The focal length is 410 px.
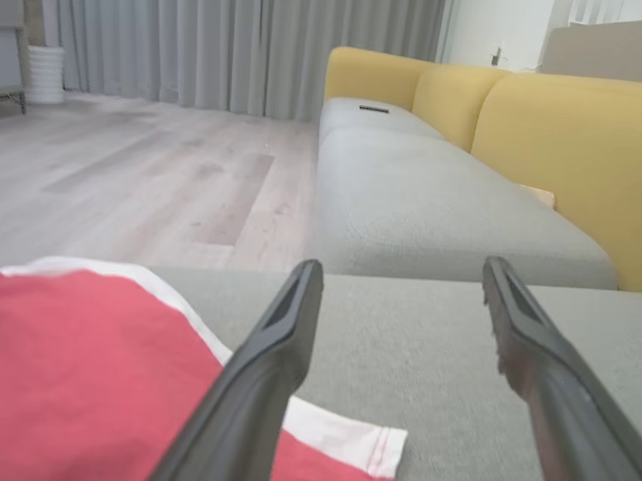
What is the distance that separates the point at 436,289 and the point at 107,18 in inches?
157.64

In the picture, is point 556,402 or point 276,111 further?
point 276,111

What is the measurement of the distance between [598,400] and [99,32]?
14.099ft

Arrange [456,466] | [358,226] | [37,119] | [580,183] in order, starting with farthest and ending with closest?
[37,119] > [580,183] > [358,226] > [456,466]

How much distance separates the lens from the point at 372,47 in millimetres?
3540

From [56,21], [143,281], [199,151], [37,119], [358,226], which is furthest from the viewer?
[56,21]

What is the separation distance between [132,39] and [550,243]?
3.848m

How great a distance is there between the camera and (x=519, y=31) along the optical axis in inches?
75.71

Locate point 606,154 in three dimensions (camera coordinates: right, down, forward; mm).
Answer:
(656, -202, 826)

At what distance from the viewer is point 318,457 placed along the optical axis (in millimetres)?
243

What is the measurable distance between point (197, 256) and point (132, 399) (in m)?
1.107

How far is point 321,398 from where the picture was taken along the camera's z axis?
293mm

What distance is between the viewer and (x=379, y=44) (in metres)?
3.528

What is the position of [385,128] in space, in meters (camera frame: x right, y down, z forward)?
(0.253, -0.445, 1.577)

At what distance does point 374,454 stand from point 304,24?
149.86 inches

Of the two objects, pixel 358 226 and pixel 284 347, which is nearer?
pixel 284 347

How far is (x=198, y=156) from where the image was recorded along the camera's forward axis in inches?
89.65

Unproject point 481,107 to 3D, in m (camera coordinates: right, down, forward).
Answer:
(0.687, -0.576, 1.639)

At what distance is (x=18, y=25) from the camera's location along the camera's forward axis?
8.282 feet

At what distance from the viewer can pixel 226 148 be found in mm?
2521

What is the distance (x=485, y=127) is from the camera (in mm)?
1549

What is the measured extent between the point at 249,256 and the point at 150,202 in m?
0.547

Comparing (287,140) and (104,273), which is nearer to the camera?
(104,273)
